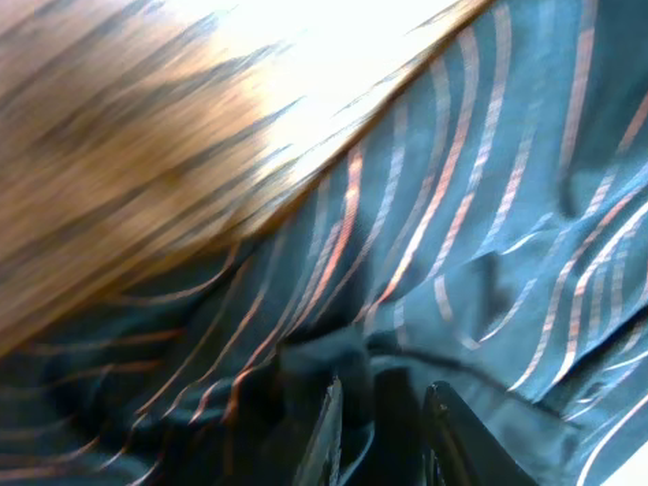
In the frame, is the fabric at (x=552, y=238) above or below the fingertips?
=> The fabric at (x=552, y=238) appears above the fingertips in the frame.
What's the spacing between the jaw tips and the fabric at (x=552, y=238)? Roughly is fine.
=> Estimated at 0.06 m.
